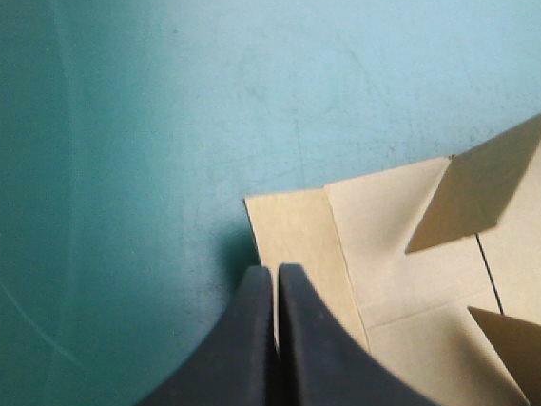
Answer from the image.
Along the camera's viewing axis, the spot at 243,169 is 0.329 meters out.
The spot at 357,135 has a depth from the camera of 0.355 meters.
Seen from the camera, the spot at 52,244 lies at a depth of 0.291 meters.
